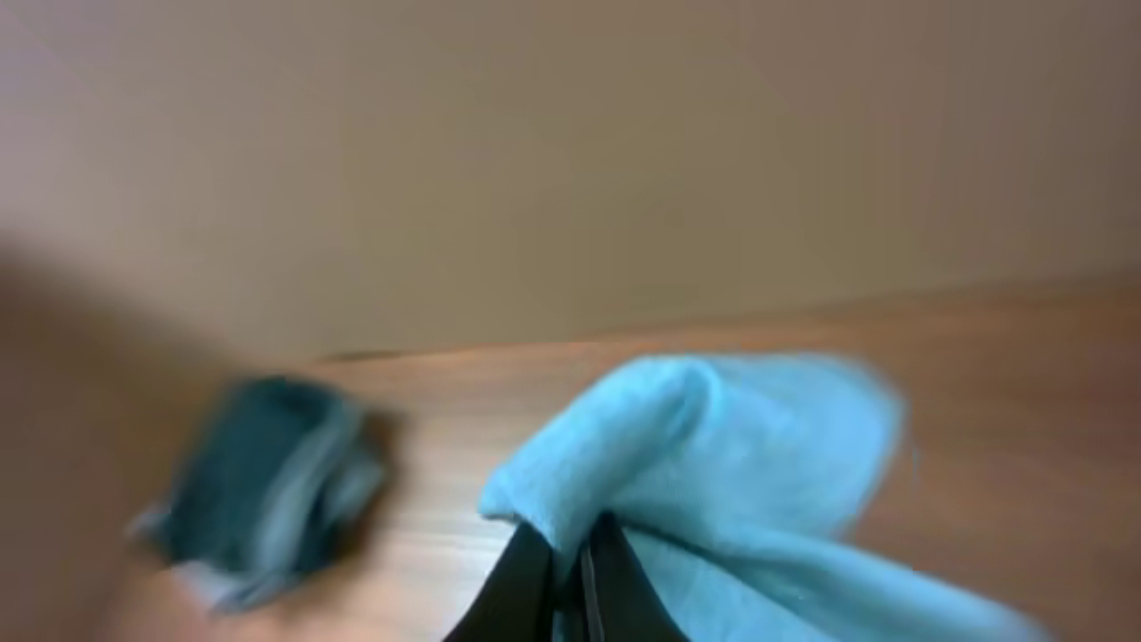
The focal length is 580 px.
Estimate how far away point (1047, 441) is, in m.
0.382
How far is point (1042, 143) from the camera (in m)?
0.332
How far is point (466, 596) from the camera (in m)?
0.548
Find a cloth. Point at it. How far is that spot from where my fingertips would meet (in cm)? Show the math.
Where the fingertips would meet: pixel (563, 531), depth ≈ 9.5 cm
Cloth: pixel (279, 482), depth ≈ 63.1 cm
Forward = object depth - fingertip depth = 63.1 - 9.5 = 53.6 cm
Right of the fingertips ≈ -31.3 cm
Down from the fingertips ≈ 14.4 cm
Distance = √(forward² + right² + down²) = √(53.6² + (-31.3)² + 14.4²) = 63.7 cm
